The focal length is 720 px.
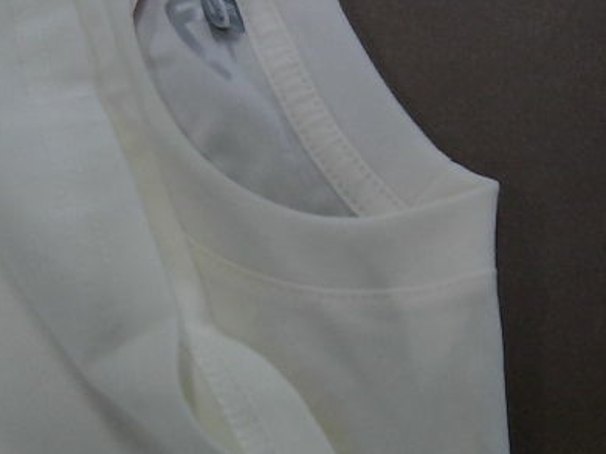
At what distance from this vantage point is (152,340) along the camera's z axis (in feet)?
0.628

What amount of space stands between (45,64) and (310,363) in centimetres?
12.6

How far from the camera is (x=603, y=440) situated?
16.2cm

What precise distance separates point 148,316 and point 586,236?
11.6cm

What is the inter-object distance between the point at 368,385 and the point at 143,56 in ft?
0.385

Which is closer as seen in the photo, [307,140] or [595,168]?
[595,168]

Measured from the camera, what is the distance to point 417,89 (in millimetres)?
196

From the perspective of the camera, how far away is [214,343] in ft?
0.631

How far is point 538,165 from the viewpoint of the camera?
0.181 m

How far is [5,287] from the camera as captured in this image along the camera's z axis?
8.54 inches

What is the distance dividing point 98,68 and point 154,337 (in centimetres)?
8.6

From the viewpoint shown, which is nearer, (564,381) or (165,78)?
(564,381)

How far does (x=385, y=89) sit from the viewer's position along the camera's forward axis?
7.71 inches

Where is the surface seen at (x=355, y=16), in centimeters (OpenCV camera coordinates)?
(1.5, -6.0, 20.7)

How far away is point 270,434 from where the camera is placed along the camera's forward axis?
0.596 ft

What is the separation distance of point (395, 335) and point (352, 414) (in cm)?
2.3

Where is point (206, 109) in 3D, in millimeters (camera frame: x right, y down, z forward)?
(-27, -33, 208)

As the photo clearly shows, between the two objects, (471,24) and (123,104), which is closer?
(471,24)

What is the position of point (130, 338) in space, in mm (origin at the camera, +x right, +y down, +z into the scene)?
(-46, 30, 194)

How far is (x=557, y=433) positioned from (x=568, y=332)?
0.079ft

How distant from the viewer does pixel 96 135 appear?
0.216m

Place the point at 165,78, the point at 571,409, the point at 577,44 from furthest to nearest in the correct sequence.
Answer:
1. the point at 165,78
2. the point at 577,44
3. the point at 571,409

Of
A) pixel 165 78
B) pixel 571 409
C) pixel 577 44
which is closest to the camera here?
pixel 571 409
